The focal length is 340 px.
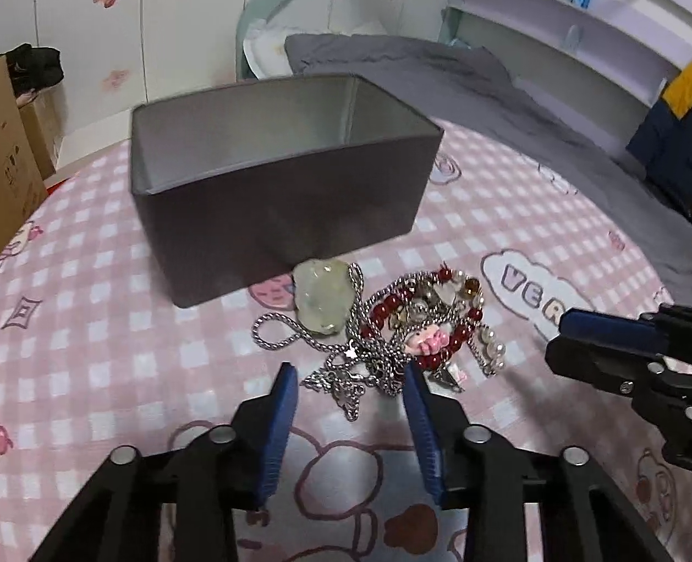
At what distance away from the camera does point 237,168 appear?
111 millimetres

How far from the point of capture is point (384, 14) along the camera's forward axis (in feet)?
4.089

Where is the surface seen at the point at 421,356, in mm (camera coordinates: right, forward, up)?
(33, 143, -32)

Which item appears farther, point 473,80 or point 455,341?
point 473,80

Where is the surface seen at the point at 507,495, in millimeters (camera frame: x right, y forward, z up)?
(33, 53, -44)

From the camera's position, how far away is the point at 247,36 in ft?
3.302

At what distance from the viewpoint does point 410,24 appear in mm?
1356

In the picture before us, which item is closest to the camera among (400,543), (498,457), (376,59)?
(498,457)

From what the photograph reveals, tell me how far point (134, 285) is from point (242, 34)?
1.305 meters

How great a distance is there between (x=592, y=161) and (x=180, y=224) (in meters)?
1.171

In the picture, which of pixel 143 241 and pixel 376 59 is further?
pixel 376 59

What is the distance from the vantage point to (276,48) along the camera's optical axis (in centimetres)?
102.0

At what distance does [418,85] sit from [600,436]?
1.104m

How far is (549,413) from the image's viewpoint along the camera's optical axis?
0.443 ft

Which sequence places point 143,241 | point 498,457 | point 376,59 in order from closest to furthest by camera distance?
point 498,457, point 143,241, point 376,59

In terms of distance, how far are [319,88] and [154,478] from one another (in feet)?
0.712

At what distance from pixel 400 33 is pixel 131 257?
1777 millimetres

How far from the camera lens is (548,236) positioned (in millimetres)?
225

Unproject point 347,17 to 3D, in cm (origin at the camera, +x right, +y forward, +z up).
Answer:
(0.2, 118.7, 117.7)

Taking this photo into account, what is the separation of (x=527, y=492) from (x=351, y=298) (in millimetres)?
112

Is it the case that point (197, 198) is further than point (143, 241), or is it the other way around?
point (143, 241)

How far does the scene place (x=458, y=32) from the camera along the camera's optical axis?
147.6cm

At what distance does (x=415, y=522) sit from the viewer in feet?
0.334
